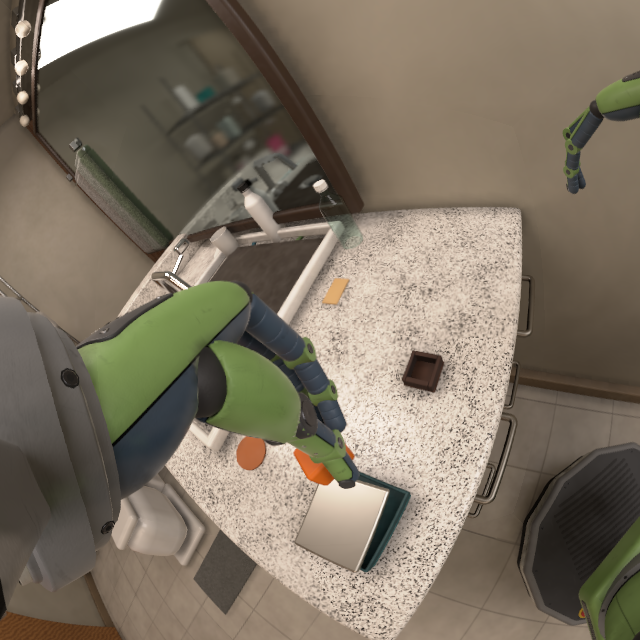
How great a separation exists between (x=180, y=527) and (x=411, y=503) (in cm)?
161.2

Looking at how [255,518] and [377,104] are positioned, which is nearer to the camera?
[255,518]

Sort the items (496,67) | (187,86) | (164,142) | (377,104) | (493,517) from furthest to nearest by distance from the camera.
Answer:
(493,517)
(164,142)
(187,86)
(377,104)
(496,67)

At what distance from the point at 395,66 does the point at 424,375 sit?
54.8 cm

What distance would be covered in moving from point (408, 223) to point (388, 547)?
0.643 metres

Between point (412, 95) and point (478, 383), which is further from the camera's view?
point (412, 95)

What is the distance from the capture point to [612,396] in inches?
28.01

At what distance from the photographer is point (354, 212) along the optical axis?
0.660 metres

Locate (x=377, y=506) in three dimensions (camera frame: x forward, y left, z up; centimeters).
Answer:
(29.1, -7.0, -22.6)

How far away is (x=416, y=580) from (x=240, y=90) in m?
0.911

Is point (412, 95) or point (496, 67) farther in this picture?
point (412, 95)

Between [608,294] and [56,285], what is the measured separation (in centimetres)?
289.8

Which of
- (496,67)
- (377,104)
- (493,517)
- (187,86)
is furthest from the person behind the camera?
(493,517)

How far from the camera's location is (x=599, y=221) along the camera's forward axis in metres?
0.377

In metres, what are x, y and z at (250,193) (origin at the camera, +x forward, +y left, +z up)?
(0.766, 0.204, 0.371)

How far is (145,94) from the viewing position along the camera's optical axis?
1.743ft

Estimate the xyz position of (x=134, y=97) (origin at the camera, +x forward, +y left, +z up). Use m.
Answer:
(0.547, 0.562, 0.674)

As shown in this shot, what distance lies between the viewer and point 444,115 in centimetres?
41.0

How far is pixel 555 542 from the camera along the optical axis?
456mm

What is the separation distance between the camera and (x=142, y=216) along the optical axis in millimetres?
1225

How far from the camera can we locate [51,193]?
1292 mm

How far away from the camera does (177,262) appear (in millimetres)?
889

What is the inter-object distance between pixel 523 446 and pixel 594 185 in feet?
3.277
